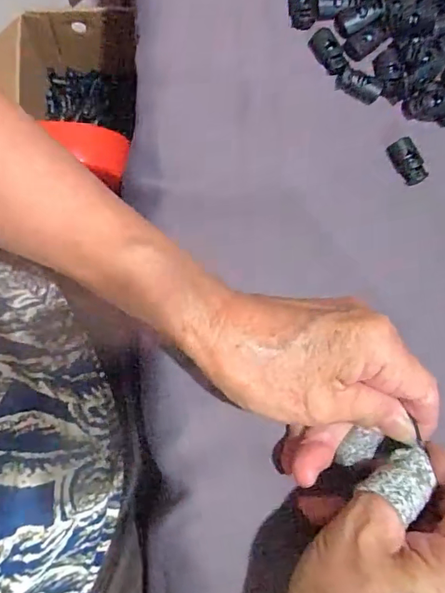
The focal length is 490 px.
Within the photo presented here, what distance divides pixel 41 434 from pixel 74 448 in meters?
0.025

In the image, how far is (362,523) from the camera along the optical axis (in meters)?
0.199

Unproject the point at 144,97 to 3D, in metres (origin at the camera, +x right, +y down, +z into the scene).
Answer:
(-0.047, -0.119, 0.296)

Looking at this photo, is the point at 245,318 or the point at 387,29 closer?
the point at 245,318

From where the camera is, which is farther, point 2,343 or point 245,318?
point 2,343

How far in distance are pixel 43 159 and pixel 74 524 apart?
0.629 feet

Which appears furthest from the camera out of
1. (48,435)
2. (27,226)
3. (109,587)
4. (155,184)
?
(109,587)

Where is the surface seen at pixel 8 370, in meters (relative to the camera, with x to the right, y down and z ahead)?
(-0.112, 0.039, 0.255)

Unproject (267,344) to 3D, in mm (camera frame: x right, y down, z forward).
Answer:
(19, 20, 206)

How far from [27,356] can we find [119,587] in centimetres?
18.3

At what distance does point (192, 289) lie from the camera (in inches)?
8.42

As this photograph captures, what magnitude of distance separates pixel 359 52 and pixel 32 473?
1.013 ft

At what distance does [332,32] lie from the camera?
312 mm

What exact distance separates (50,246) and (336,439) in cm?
16.6

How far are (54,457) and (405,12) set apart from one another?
338mm

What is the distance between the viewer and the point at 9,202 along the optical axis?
0.224m

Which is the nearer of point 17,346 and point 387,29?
point 17,346

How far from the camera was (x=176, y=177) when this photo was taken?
28.5 centimetres

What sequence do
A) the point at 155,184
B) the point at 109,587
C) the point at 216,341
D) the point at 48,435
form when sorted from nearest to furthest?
the point at 216,341, the point at 48,435, the point at 155,184, the point at 109,587

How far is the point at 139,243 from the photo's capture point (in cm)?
21.7

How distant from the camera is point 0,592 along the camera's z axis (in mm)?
235

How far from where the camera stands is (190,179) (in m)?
0.286

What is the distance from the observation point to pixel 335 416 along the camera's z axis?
0.219 m
